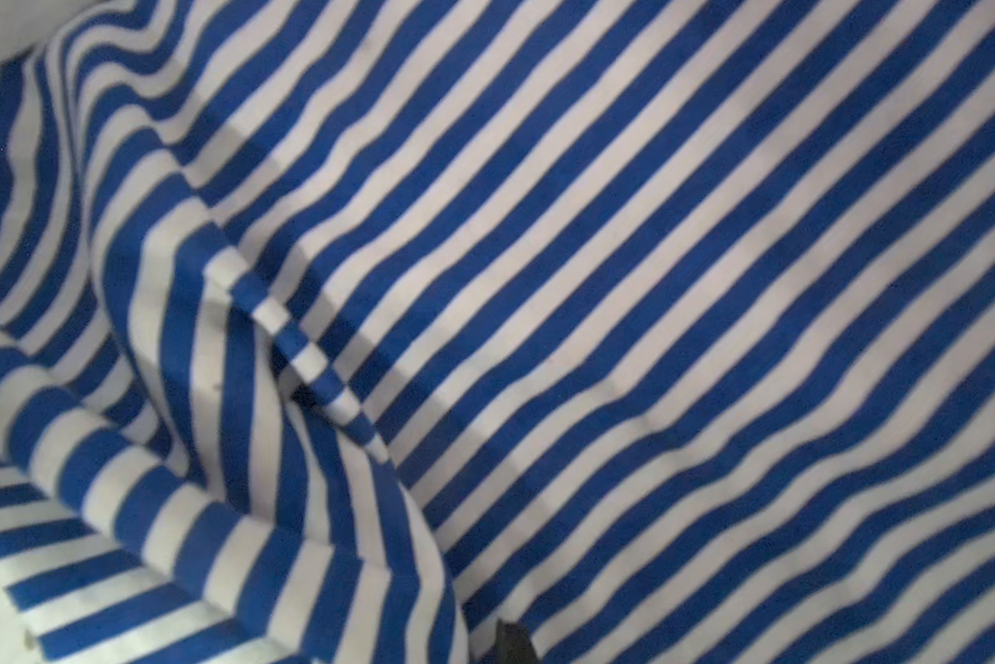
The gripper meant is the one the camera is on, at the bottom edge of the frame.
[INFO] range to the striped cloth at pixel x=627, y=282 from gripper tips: 7.1 centimeters.
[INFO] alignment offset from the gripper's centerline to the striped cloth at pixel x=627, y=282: Right: 2.7 centimeters, then up: 5.8 centimeters.
